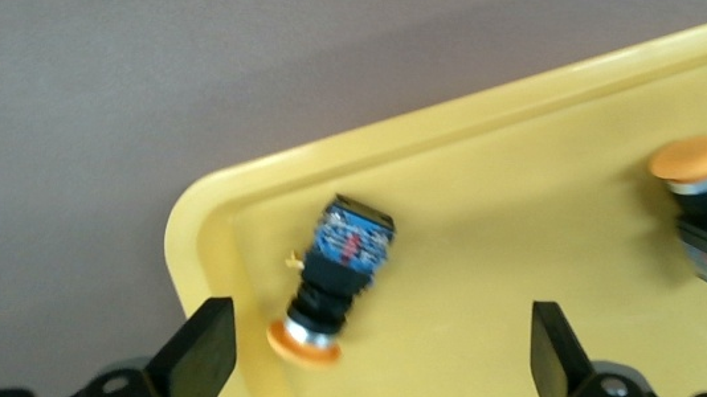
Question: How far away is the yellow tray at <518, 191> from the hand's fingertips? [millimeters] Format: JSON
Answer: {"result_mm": 129}

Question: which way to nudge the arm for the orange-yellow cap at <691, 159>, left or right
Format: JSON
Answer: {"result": "right"}

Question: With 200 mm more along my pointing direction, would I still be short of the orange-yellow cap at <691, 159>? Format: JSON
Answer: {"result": false}

